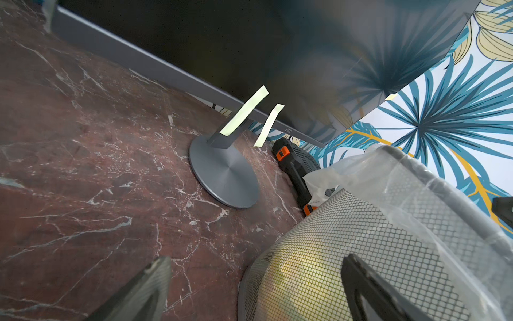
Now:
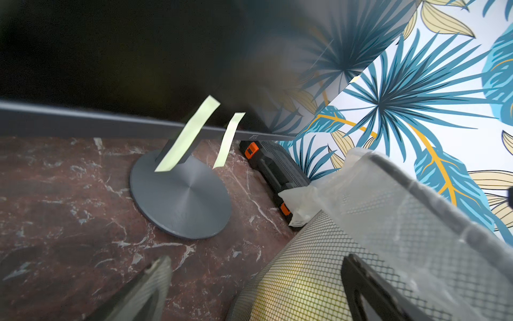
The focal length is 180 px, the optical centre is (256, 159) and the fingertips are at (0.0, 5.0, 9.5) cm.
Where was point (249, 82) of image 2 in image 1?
[289, 92]
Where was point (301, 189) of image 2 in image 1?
[322, 171]
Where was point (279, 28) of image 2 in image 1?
[323, 47]
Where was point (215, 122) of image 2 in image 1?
[262, 108]
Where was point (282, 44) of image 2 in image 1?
[324, 62]
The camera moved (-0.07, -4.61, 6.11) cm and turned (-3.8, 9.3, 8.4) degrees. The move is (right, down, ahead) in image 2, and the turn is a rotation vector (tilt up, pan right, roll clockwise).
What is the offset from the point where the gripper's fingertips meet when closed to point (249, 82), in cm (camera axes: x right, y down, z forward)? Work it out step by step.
Match in image 1: (289, 92)
Lens distortion: small, but non-square pixels can throw off triangulation
Depth ≈ 16.4 cm
Right of the camera ≈ -0.6 cm
Down from the camera ≈ -6.6 cm
Offset = (right, down, depth) - fingertips = (-0.6, -6.6, 16.4) - (0.0, 5.0, 9.5) = (-0.6, -11.6, 6.9) cm
Between the fingers? no
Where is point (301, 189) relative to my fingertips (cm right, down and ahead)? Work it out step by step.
Match in image 1: (322, 171)
Lens distortion: small
Without the rotation = (322, 171) rotated by (3.8, -9.3, -8.4) degrees = (291, 152)
Shift in y = 152 - 189 = -37 px
Pixels from centre = 152 - 159 = -7 px
Depth = (focal length × move down - pixels from centre × move ahead) / shift = (180 × (-4.61) - (-7) × 6.11) / (-37) = (-829.8 - (-42.77)) / (-37) = -787.03 / (-37) = 21.3 cm
Right of the camera ≈ 5.4 cm
Down from the camera ≈ 3.3 cm
Offset = (right, down, depth) - fingertips = (5.4, 3.3, 21.3) - (0.0, 5.0, 9.5) = (5.4, -1.7, 11.8) cm
Between the fingers? no
